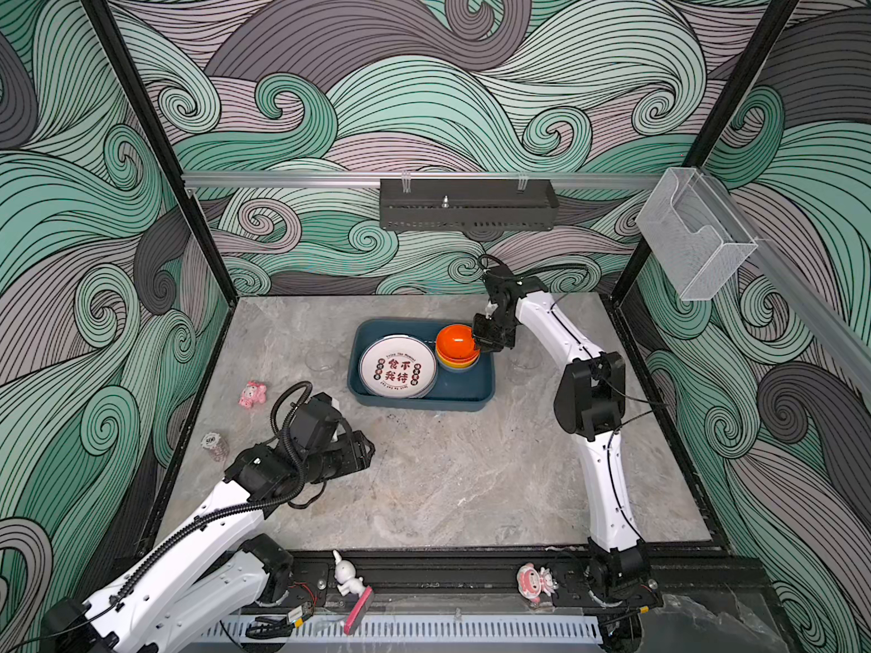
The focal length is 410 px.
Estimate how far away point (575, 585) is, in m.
0.744
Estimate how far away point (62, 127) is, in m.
0.670
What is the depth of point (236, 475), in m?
0.522
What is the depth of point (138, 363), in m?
0.858
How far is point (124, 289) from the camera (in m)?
0.815
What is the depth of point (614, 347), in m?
1.137
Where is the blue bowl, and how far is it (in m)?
(446, 367), 1.027 m
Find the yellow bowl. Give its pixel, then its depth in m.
(451, 366), 1.024 m
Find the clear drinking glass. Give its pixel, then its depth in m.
(323, 364), 1.046 m
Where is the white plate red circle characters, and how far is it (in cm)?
(400, 366), 104.4 cm
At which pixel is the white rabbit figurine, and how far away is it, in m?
(348, 582), 0.723 m
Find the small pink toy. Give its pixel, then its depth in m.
(254, 392), 0.985 m
